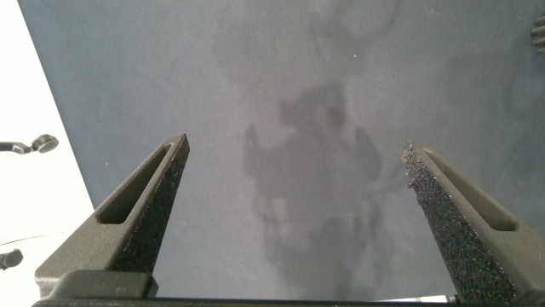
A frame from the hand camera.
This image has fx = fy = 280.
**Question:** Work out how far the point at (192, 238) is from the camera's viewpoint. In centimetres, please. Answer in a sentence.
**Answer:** The camera is separated from the point at (192, 238) by 31.6 cm.

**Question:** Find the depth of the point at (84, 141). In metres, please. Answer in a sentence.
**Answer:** The point at (84, 141) is at a depth of 0.305 m.

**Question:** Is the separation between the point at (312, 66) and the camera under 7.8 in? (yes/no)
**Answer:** No

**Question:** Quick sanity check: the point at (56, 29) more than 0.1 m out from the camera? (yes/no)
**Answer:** Yes

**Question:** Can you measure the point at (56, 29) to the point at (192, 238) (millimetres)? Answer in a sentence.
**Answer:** As the crow flies, the point at (56, 29) to the point at (192, 238) is 261 mm.

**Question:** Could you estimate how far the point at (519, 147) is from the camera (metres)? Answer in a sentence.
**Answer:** Seen from the camera, the point at (519, 147) lies at a depth of 0.247 m.

